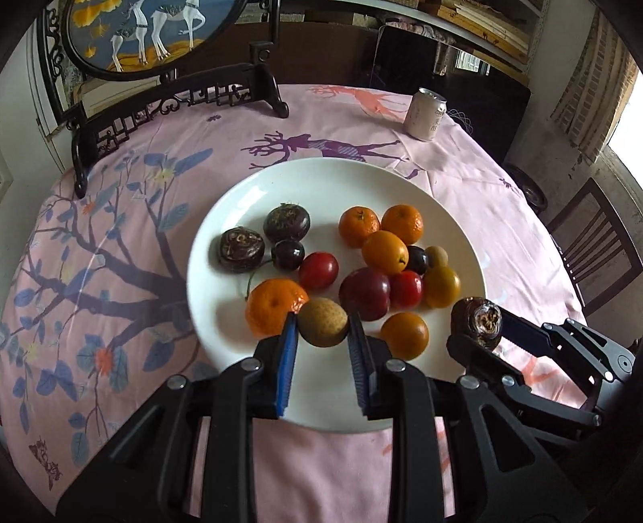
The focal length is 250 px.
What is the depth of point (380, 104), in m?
0.47
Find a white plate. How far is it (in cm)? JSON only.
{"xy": [326, 186], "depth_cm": 25.8}
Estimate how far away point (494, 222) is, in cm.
28.9
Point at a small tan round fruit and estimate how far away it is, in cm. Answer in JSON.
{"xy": [322, 322], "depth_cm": 11.0}
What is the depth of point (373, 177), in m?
0.26
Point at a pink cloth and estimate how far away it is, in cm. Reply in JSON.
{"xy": [188, 155], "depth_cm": 28.9}
